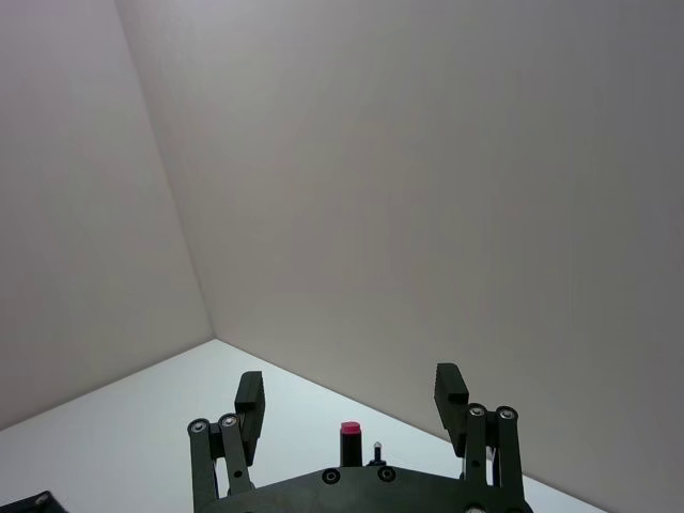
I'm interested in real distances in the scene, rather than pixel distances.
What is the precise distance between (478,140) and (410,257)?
5.49 inches

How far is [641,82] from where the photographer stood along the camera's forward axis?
24.6cm

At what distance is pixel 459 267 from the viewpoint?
39.1 cm

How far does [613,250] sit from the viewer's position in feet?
0.936

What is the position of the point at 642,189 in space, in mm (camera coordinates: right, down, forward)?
(191, -42, 262)

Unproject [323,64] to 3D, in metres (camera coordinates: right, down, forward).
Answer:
(-0.016, -0.202, 0.440)

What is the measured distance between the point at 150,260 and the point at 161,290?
0.066 metres

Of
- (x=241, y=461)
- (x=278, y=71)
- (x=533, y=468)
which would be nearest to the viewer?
(x=241, y=461)

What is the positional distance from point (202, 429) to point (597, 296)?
0.288m

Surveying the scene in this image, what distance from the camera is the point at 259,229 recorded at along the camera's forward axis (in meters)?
0.649

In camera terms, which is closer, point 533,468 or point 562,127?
point 562,127

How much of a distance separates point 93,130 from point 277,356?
1.666 ft

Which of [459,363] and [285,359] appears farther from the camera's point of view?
[285,359]

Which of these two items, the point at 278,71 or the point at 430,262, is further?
the point at 278,71

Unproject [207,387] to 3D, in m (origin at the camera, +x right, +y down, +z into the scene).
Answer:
(-0.219, 0.219, 0.706)

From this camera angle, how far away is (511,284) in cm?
35.4

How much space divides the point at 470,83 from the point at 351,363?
388mm

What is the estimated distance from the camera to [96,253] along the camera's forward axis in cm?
75.4

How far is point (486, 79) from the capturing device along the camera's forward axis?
31.6 cm

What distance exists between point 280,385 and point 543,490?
411 mm

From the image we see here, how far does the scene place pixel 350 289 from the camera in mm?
528

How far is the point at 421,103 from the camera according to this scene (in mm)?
366

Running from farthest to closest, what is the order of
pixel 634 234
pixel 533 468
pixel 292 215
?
1. pixel 292 215
2. pixel 533 468
3. pixel 634 234
